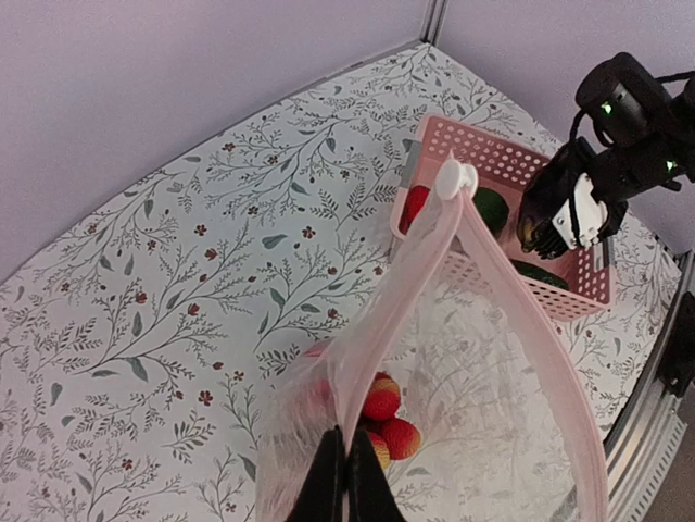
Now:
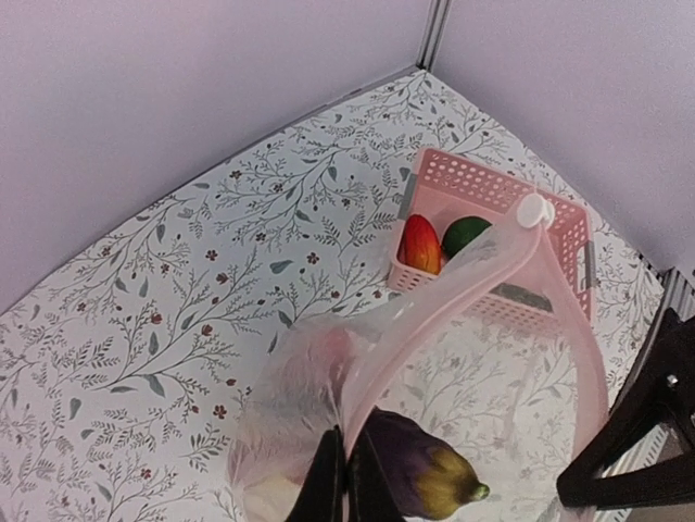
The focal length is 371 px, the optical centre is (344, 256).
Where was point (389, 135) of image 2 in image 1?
[391, 106]
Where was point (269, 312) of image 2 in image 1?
[261, 290]
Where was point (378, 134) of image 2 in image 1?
[380, 105]
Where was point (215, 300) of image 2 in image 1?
[203, 278]
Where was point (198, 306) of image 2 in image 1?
[184, 283]
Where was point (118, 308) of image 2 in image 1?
[102, 287]
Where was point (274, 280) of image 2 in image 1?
[266, 255]
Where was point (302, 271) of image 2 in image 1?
[296, 246]
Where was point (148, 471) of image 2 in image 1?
[129, 461]
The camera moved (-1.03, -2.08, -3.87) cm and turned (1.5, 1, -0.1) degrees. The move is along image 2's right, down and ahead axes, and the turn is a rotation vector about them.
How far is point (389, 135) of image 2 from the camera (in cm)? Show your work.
In image 1: (391, 106)
Lens distortion: too large to triangulate
Depth by eye ≈ 63.3 cm
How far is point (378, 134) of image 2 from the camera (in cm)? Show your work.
In image 1: (380, 105)
Lens distortion: too large to triangulate
Depth by eye ≈ 63.3 cm
